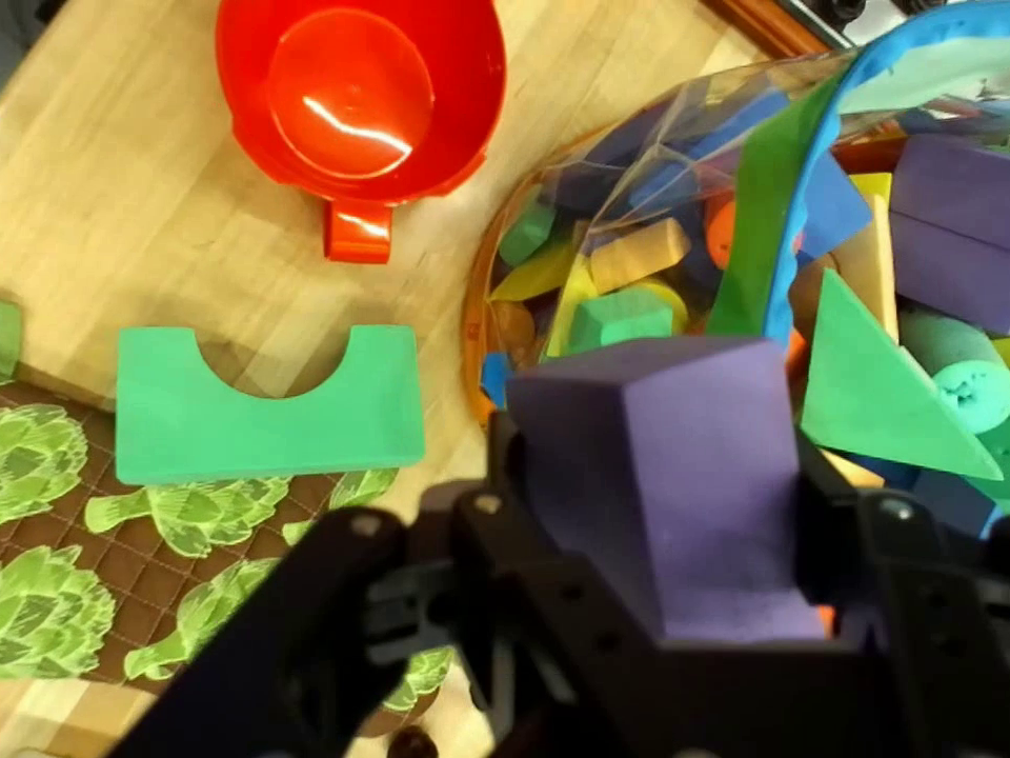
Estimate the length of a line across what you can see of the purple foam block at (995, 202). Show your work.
Actual span ≈ 3.8 cm
Endpoints: (986, 241), (1008, 152)
Apparent span = √((1008 − 986)² + (241 − 152)²) = 92 px
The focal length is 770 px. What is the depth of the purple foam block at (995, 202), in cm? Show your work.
Distance from the camera = focal length × actual span / apparent span = 770 × 3.8 / 92 = 31.8 cm
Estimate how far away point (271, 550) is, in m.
0.43
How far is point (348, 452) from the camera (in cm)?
40.6
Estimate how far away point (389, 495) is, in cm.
47.0
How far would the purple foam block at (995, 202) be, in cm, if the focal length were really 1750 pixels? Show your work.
Distance from the camera = focal length × actual span / apparent span = 1750 × 3.8 / 92 = 72.3 cm
